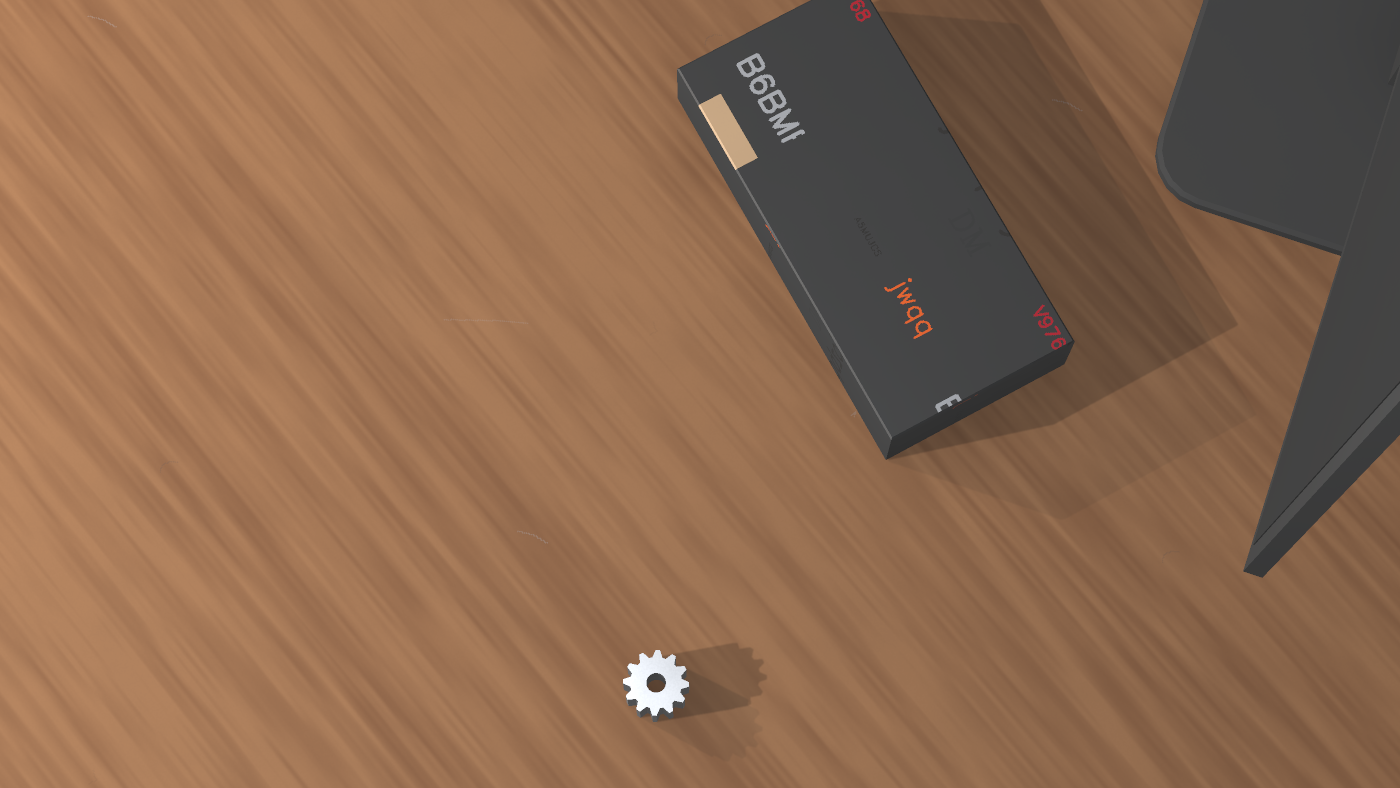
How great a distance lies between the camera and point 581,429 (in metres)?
1.37

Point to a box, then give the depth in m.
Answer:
(873, 219), 1.350 m

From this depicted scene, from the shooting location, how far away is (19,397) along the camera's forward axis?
4.500 ft

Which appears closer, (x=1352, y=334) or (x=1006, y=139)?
(x=1352, y=334)

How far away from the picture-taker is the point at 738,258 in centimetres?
138.8

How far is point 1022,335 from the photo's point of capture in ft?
4.39

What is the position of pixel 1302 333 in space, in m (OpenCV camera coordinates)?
(0.270, -0.027, 1.379)

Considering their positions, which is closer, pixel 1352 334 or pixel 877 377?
pixel 1352 334

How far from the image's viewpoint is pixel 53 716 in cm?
133.7

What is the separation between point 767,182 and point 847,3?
3.60 inches

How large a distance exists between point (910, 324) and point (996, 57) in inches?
5.93

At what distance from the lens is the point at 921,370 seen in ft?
4.37

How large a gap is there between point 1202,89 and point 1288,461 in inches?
10.32

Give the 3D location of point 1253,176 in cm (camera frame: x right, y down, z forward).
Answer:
(25.0, -9.8, 138.7)

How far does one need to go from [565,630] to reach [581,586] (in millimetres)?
21

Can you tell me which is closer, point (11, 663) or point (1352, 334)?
point (1352, 334)

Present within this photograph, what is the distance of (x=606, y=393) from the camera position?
137.2cm

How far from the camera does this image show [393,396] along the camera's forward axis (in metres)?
1.37
